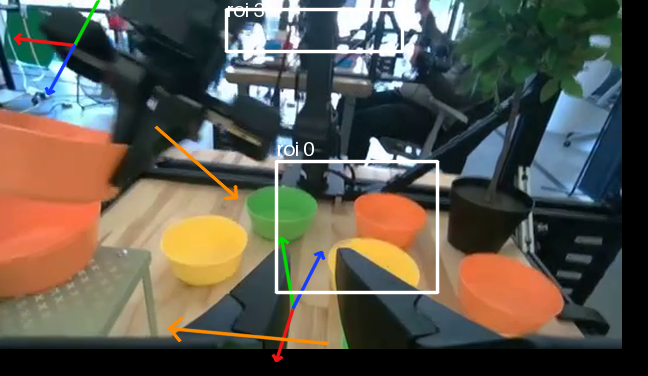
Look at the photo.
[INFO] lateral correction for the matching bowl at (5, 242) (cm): 24.9 to the left
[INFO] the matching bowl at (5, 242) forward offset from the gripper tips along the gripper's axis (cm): 18.1
